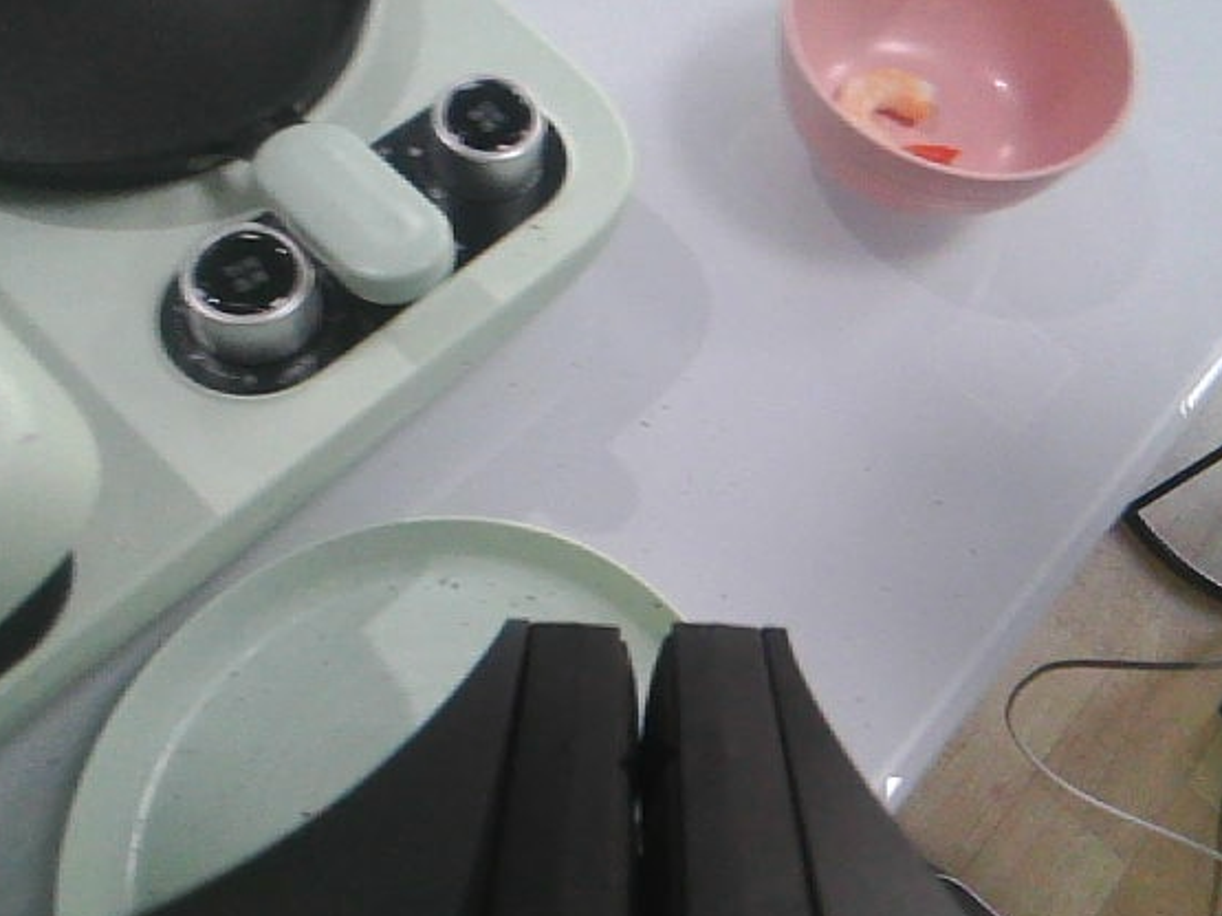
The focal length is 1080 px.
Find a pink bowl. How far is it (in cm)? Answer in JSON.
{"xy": [1024, 60], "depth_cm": 44.0}
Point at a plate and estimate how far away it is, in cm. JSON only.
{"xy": [315, 666], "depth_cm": 31.9}
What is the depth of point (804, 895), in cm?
7.5
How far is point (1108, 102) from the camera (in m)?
0.40
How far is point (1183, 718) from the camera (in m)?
1.22
